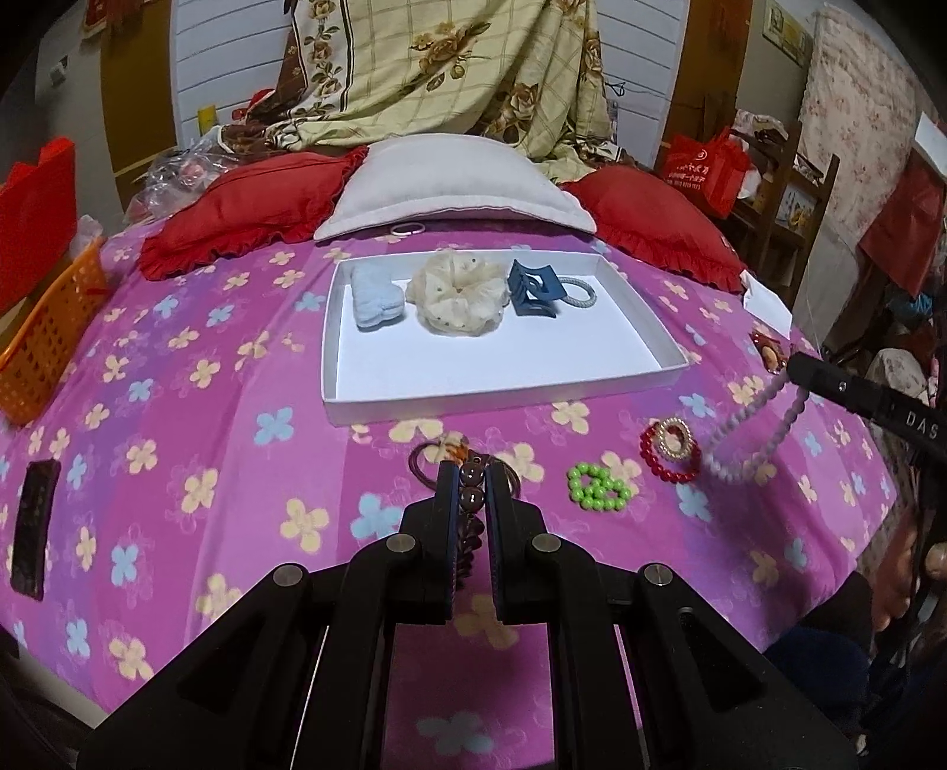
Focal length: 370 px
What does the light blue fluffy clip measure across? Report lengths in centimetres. It's about 4.9 centimeters across.
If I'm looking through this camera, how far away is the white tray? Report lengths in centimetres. It's roughly 32.0 centimeters from the lens.
